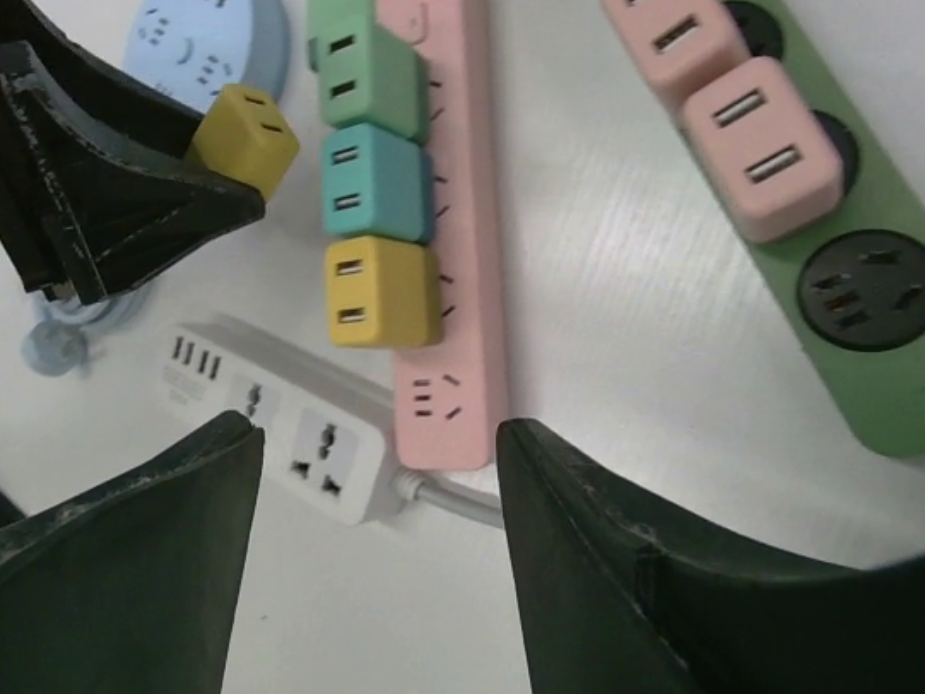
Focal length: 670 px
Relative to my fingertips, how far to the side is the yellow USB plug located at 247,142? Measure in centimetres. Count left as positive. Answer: +5.7
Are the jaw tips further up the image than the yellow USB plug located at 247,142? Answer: no
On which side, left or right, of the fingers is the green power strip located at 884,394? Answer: right
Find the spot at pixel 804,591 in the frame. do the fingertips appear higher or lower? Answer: higher
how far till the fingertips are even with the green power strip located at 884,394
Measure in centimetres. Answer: 3.1
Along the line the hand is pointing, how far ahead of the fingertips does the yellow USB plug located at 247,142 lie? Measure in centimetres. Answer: 15.8
